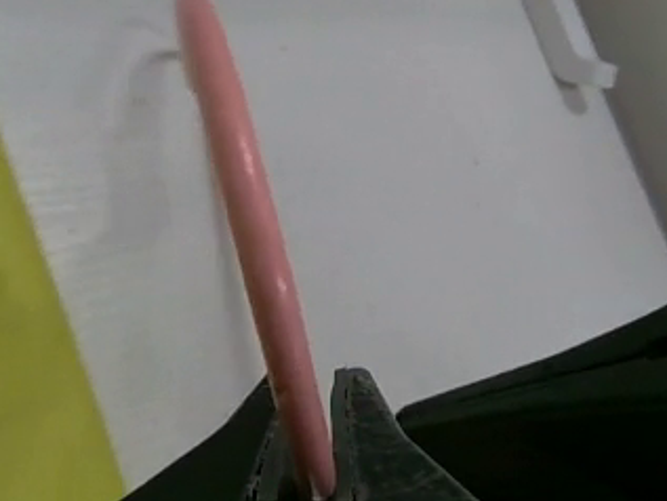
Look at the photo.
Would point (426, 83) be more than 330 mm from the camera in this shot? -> yes
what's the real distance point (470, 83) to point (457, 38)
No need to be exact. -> approx. 3 cm
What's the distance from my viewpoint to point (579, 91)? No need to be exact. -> approx. 54 cm
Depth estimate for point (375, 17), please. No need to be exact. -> approx. 42 cm
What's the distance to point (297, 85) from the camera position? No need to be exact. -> approx. 36 cm
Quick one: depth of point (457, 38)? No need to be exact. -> approx. 47 cm
